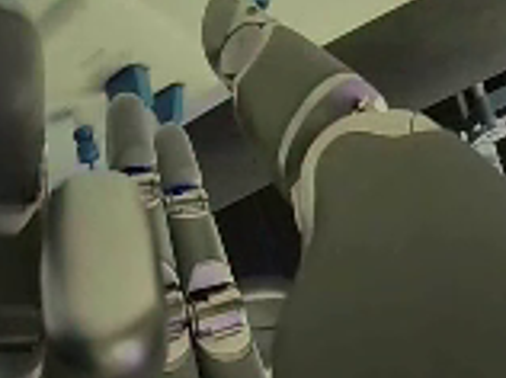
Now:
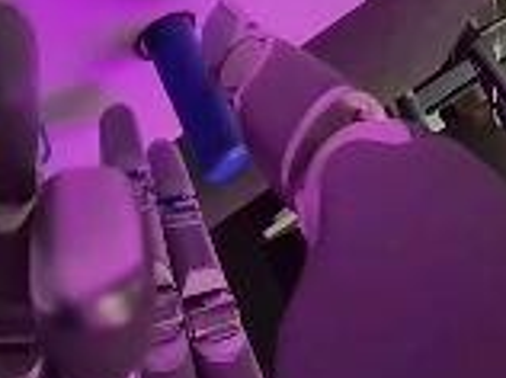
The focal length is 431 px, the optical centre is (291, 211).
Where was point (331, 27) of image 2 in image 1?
out of view
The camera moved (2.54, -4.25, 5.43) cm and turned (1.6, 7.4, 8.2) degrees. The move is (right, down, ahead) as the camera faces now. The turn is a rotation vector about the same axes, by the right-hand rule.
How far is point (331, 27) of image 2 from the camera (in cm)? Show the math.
Match in image 1: out of view, so can't triangulate
Depth ~ 23.5 cm
